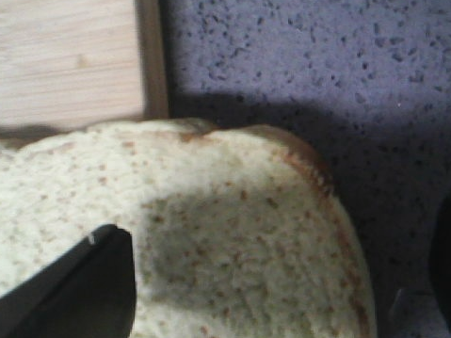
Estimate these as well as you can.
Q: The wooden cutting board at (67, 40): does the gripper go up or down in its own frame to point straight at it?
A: Up
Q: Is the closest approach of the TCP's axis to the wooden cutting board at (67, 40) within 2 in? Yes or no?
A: No
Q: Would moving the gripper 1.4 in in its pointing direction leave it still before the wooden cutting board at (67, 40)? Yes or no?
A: Yes
